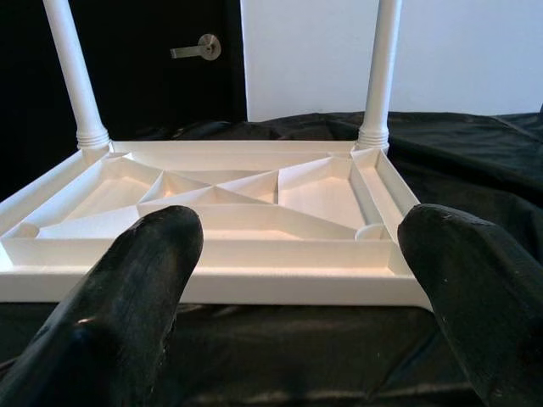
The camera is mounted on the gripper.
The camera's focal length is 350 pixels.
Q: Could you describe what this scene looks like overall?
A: A white plastic piece with a ribbed underside and two upright posts rests on a surface draped in black sheeting. Two dark gripper fingers reach in from the lower left and lower right. Behind it are a dark door and a pale wall.
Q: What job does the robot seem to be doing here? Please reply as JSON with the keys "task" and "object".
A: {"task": "handling or assembling a piece of furniture", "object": "white plastic panel with upright posts, possibly a small table or shelf"}
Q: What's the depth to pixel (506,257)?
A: From the lens, pixel (506,257) is about 66 millimetres away.
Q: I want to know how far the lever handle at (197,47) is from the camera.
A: From the lens, the lever handle at (197,47) is about 748 millimetres away.
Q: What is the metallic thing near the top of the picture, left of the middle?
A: It is a lever-style door handle.
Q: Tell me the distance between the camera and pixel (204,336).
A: From the look of it, pixel (204,336) is 265 millimetres from the camera.
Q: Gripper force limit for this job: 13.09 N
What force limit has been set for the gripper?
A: The gripper force limit is 13.09 N.
